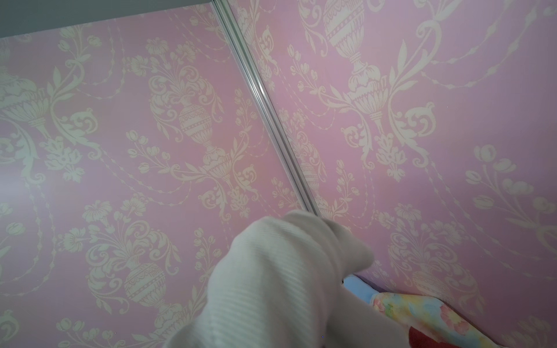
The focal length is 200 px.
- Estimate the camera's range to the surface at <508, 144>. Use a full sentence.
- The camera sees the surface at <508, 144> at a depth of 9.5 inches.
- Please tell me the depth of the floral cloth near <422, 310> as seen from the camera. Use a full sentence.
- Measured from the camera, the floral cloth near <422, 310> is 17.1 inches away.
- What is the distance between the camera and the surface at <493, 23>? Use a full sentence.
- The z-distance from the camera to the surface at <493, 23> is 8.2 inches.
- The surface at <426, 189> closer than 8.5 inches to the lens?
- No
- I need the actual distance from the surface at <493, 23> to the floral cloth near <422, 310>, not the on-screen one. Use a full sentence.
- The actual distance between the surface at <493, 23> and the floral cloth near <422, 310> is close to 19.8 inches.
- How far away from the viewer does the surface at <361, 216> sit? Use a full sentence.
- The surface at <361, 216> appears at a camera distance of 20.5 inches.
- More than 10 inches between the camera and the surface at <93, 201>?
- Yes
